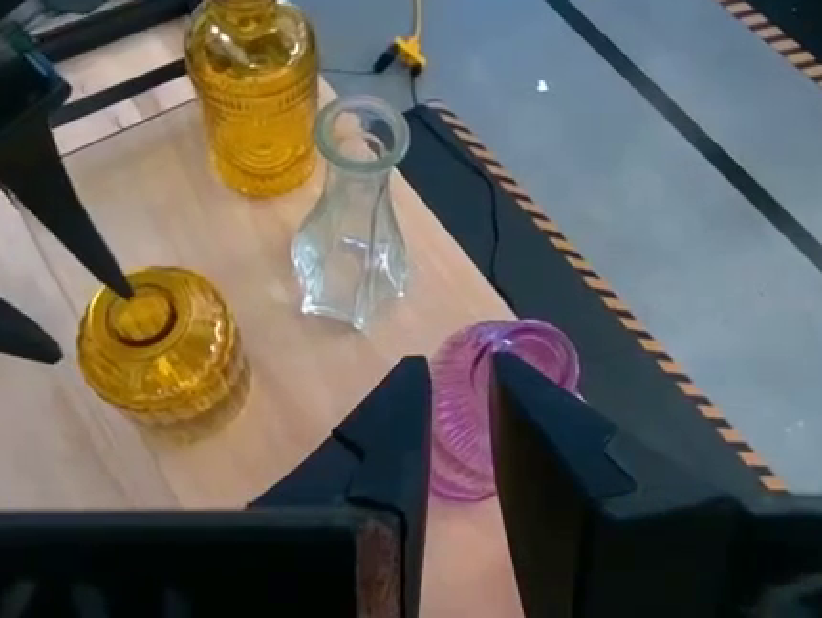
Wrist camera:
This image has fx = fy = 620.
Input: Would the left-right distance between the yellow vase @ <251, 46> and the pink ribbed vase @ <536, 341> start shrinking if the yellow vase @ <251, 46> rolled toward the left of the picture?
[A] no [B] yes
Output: [A]
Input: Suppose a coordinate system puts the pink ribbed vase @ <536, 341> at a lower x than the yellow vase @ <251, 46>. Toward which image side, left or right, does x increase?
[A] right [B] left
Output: [B]
